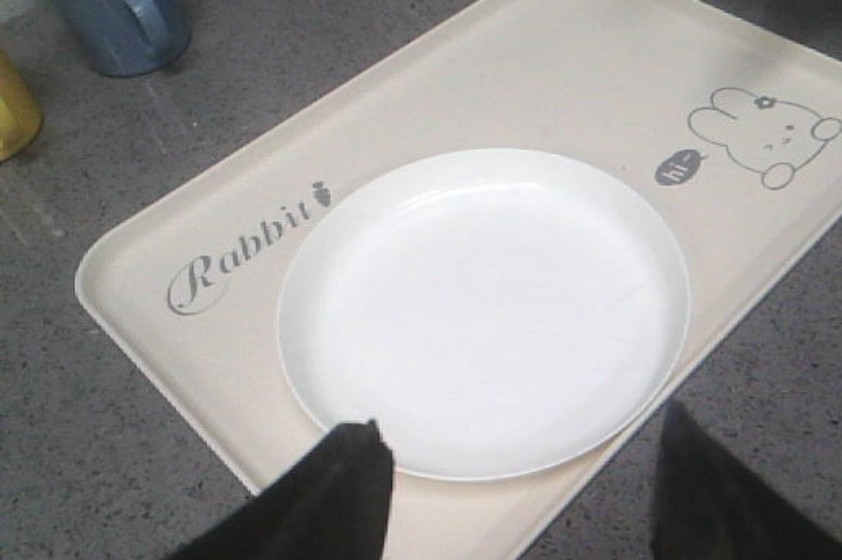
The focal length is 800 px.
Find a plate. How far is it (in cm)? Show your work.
Location: (486, 305)
Opposite edges: (279, 315), (688, 315)
Apparent size = 688 - 279 = 409 px
Real size ~ 18.1 cm
Distance = focal length * real size / apparent size = 800 * 18.1 / 409 = 35.4 cm
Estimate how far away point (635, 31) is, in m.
0.499
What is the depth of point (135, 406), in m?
0.355
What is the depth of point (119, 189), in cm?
44.1
